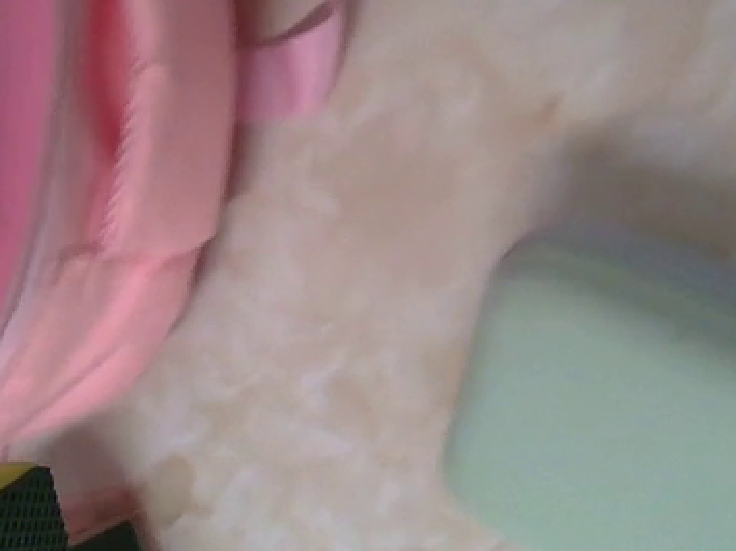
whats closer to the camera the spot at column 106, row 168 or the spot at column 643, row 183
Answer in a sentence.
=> It looks like the spot at column 643, row 183 is nearer.
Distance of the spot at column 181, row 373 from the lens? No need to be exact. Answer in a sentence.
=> It's roughly 33 cm from the lens.
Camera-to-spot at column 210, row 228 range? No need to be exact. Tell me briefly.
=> Roughly 27 cm.
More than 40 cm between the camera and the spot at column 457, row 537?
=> no
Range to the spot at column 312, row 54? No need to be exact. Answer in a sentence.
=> The depth is 26 cm.
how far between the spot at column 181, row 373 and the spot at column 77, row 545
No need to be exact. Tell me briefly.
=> Roughly 7 cm in a straight line.
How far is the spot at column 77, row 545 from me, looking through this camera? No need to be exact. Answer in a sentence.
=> It's about 33 cm away.
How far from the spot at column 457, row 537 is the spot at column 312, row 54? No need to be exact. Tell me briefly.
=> 16 cm
